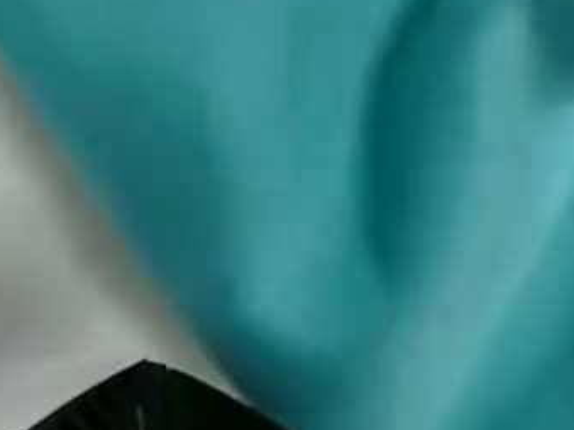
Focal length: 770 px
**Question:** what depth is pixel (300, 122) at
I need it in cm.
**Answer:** 12.0

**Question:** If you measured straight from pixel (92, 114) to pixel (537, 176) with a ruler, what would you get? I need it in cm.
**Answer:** 7.2

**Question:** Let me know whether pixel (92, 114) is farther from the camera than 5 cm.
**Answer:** Yes.

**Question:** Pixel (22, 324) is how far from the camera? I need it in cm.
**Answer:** 13.0

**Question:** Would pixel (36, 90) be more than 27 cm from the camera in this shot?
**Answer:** No.

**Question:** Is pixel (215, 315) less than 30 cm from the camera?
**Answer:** Yes.

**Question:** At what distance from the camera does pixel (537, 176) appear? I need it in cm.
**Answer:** 13.1

